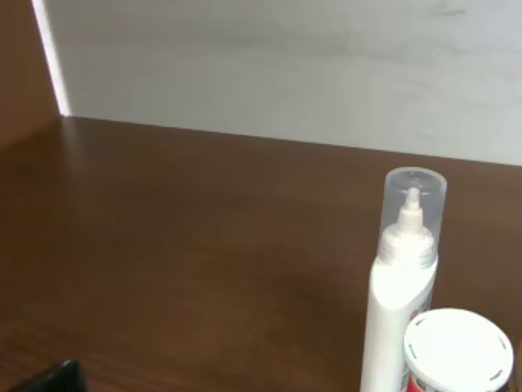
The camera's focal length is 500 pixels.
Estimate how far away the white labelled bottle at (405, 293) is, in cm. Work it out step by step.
Real span ~ 3.1 cm
Endpoints: (370, 288), (430, 298)
Apparent span = sqrt((430 - 370)**2 + (298 - 288)**2) = 61 px
Distance from the camera = focal length * real span / apparent span = 500 * 3.1 / 61 = 25.4 cm
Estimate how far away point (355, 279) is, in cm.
40.1
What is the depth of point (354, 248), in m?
0.441
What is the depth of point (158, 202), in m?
0.504
